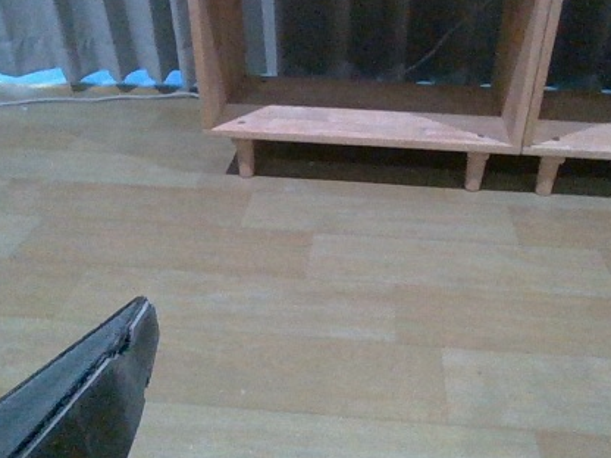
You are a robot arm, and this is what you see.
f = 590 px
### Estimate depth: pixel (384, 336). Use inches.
Somewhere near 32.4 in.

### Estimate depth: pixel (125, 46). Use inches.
Somewhere near 59.9 in.

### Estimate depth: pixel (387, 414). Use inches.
Somewhere near 28.4 in.

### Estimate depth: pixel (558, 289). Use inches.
Somewhere near 35.2 in.

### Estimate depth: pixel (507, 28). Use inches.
Somewhere near 45.6 in.

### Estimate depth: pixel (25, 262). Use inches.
Somewhere near 38.4 in.

